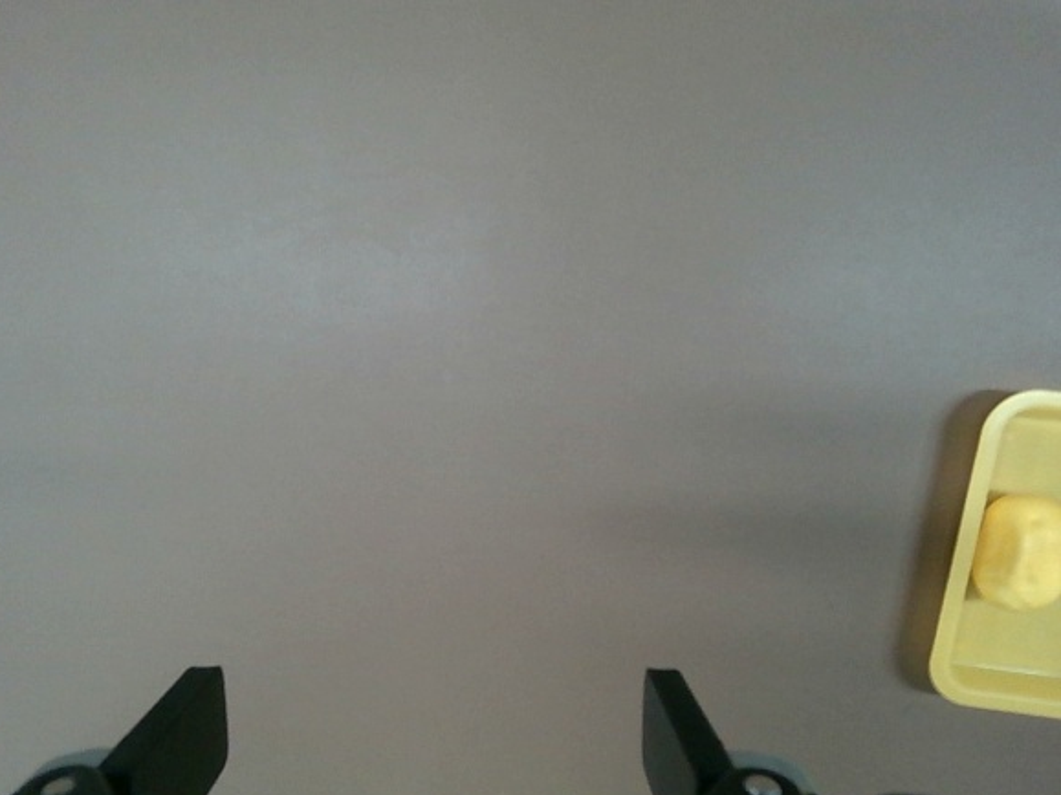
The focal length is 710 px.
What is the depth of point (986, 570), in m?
0.562
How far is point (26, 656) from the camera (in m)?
0.723
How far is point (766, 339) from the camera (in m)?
0.578
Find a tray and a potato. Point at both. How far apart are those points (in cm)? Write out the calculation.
Tray: pixel (961, 550), depth ≈ 56.8 cm
Potato: pixel (1017, 550), depth ≈ 54.4 cm
Difference in the image plane ≈ 2.8 cm
Depth difference = 56.8 - 54.4 = 2.4 cm
Straight-line distance = √(difference in the image plane² + depth difference²) = √(2.8² + 2.4²) = 3.7 cm
